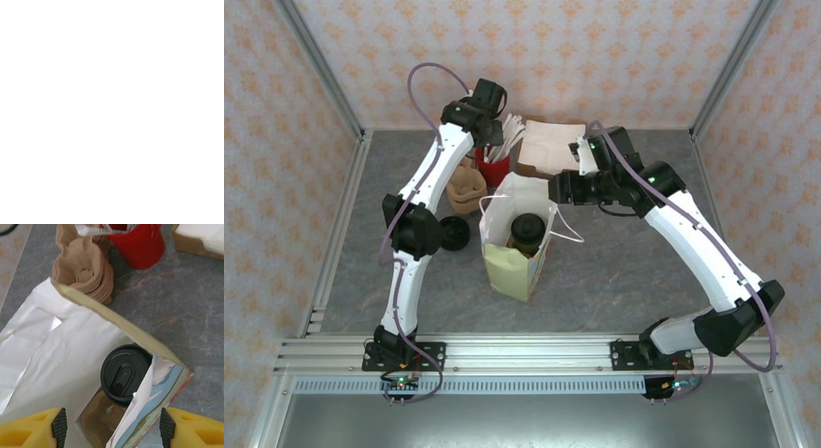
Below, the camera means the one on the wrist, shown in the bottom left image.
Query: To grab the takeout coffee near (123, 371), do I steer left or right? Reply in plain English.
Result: To grasp the takeout coffee near (123, 371), the jaws have to slide right.
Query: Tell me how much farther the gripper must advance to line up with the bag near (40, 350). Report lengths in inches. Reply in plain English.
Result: The gripper's remaining advance to be level with the bag near (40, 350) is 5.0in.
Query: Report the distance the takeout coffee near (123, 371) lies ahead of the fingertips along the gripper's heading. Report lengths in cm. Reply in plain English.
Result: The approach-axis offset between the TCP and the takeout coffee near (123, 371) is 15.5cm.
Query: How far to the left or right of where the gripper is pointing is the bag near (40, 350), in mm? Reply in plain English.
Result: The TCP must translate sideways to align with the bag near (40, 350), by 81mm to the left.
